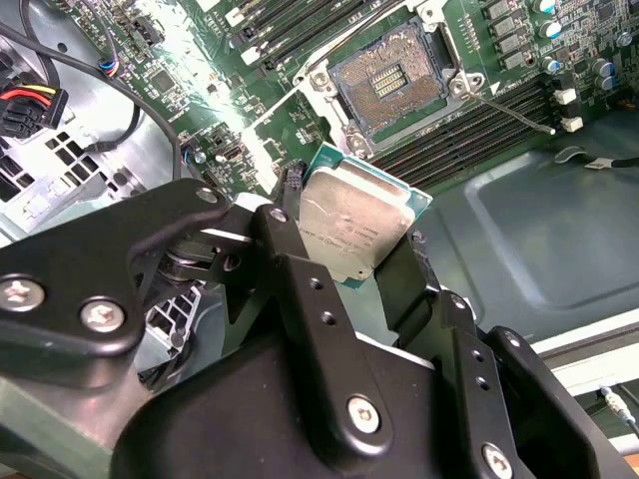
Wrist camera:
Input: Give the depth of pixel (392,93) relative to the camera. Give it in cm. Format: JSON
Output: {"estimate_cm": 24.6}
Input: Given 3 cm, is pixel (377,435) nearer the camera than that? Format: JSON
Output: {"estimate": false}
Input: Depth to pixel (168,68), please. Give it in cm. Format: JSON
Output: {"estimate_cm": 24.1}
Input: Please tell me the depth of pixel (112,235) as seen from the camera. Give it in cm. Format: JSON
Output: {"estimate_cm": 7.9}
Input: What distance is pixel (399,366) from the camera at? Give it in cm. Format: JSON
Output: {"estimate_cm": 8.7}
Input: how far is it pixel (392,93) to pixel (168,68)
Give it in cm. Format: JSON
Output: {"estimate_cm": 13.9}
